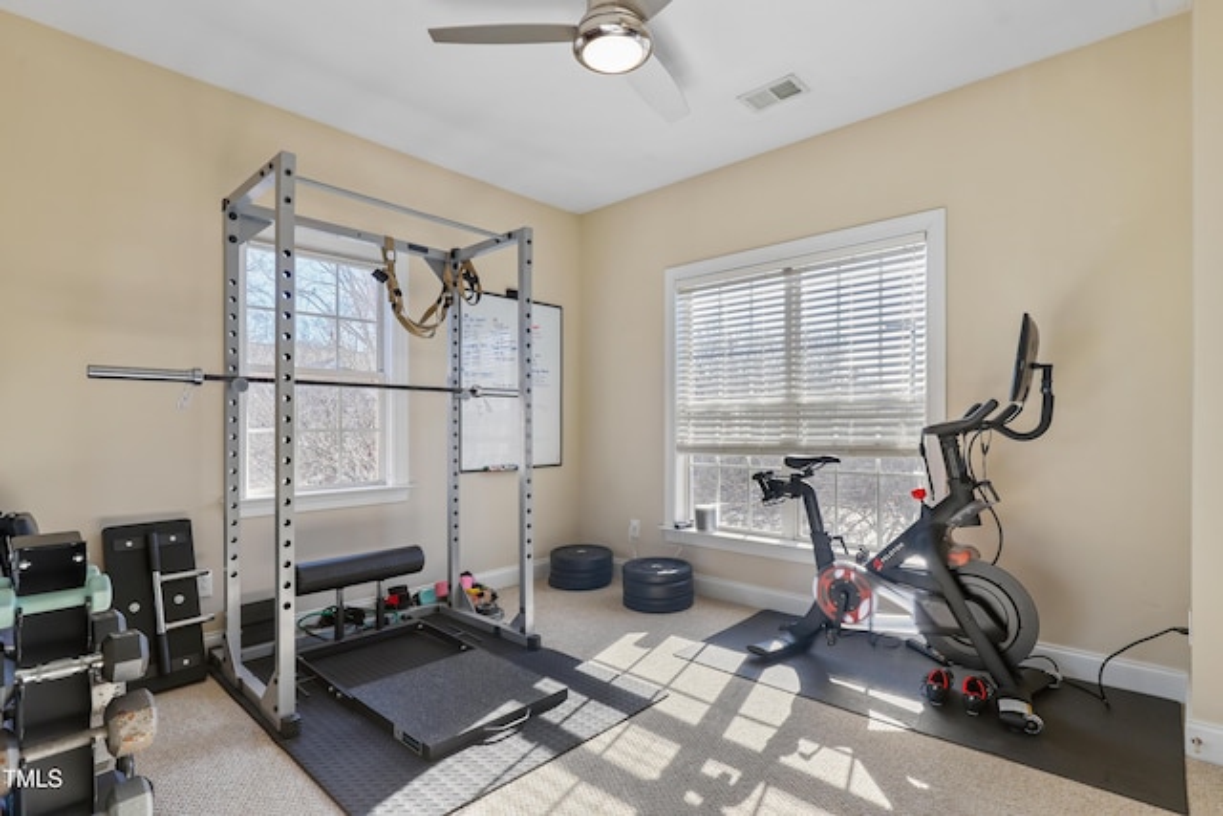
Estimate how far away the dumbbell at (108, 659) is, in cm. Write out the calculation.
Opposite edges: (17, 679), (148, 650)
True span ~ 29.2 cm
Apparent span = sqrt((148 - 17)**2 + (679 - 650)**2) = 134 px
Focal length ~ 620 px
Distance = focal length * true span / apparent span = 620 * 29.2 / 134 = 135.1 cm
